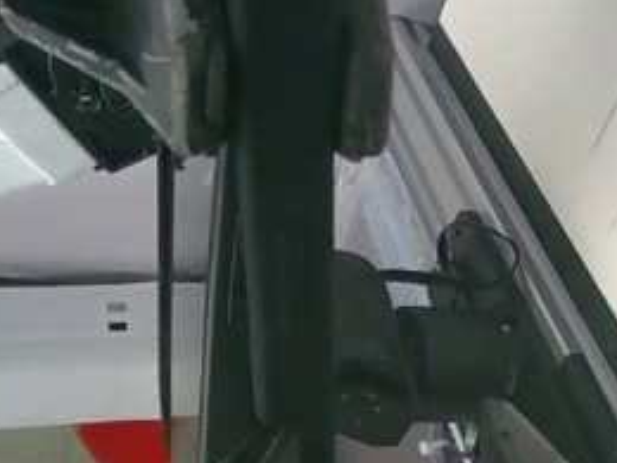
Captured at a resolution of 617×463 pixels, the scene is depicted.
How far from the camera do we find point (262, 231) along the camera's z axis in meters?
0.11

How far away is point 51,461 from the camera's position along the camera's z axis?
9.162 feet

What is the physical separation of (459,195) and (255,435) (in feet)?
1.53

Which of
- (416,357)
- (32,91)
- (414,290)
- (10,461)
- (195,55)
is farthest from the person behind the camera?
(10,461)

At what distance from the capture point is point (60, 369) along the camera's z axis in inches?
16.19

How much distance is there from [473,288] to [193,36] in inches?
17.04

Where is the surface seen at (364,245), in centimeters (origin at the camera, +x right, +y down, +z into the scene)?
(4.4, 1.2, 72.2)

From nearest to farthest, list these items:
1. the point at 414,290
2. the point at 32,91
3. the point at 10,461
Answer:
the point at 32,91 < the point at 414,290 < the point at 10,461

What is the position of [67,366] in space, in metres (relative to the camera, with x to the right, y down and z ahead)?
(-0.104, 0.060, 0.412)

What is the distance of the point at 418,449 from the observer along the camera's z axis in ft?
1.98

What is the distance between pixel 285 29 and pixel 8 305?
351 mm

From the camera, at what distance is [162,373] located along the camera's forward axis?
16.21 inches

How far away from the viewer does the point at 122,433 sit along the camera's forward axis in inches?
33.98

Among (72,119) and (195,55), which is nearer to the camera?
(195,55)

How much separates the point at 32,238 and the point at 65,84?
50.6 cm

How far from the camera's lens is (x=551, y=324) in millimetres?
466

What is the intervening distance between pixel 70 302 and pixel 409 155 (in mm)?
298

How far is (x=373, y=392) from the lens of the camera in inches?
17.20

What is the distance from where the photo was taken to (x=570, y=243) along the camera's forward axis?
0.46m

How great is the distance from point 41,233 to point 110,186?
7.0 cm

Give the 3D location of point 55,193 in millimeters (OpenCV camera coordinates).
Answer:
(-193, -28, 739)

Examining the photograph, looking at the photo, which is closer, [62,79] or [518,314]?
[62,79]

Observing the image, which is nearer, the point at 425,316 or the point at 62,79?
the point at 62,79
